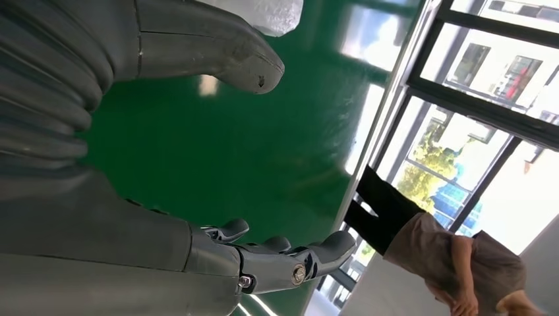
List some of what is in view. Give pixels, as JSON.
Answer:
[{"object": "belt", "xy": [218, 151]}]

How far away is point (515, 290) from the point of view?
110.9 cm

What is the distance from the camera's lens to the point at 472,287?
1100mm
